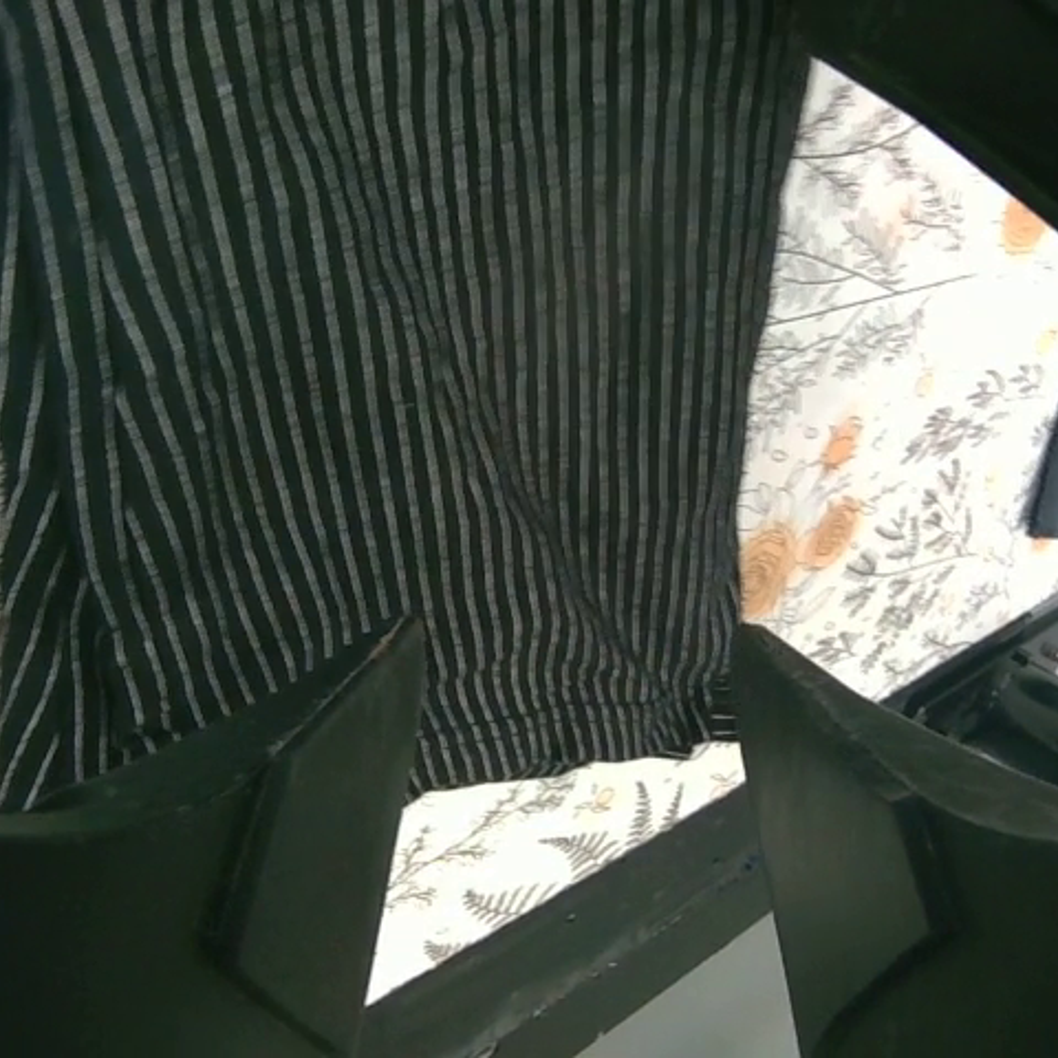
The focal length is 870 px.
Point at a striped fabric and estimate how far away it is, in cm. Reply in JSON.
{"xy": [375, 292], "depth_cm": 15.7}
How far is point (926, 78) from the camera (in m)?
0.147
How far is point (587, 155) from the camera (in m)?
0.170
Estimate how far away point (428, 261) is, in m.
0.160
